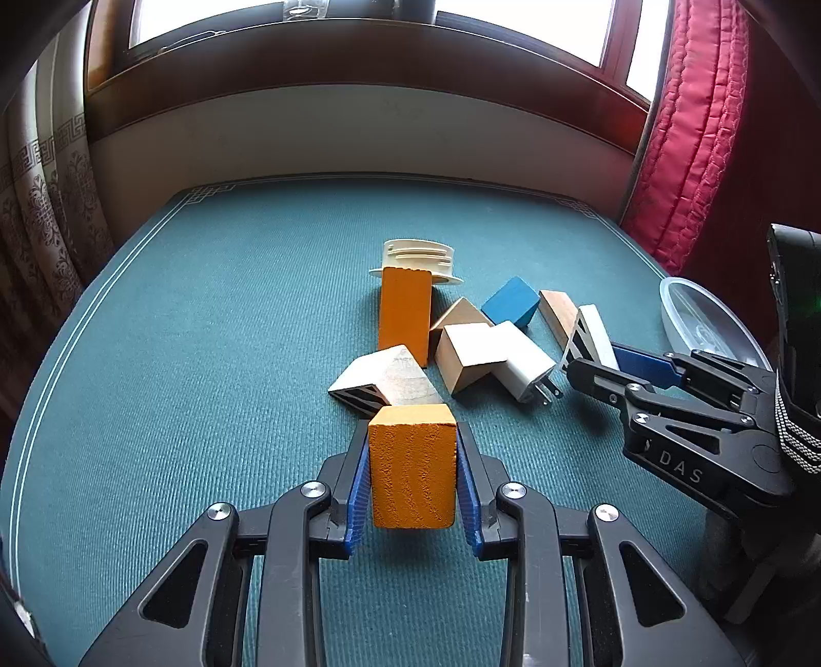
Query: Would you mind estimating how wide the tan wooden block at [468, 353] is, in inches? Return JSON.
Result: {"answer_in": 1.5}
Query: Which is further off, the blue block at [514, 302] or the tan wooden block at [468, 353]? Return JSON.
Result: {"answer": "blue block"}
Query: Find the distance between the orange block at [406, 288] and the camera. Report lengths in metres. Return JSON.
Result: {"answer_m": 0.199}
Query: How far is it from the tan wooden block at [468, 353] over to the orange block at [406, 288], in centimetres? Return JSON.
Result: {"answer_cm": 5.8}
